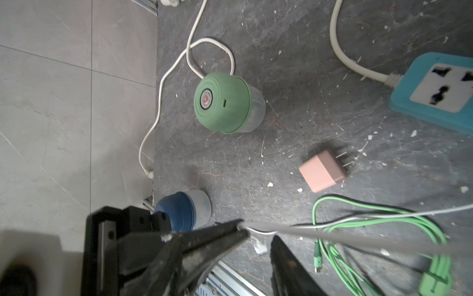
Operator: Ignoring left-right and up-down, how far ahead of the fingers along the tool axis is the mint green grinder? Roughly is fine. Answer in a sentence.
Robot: In the gripper's forward direction, the gap from the tips to the mint green grinder measures 168 millimetres.
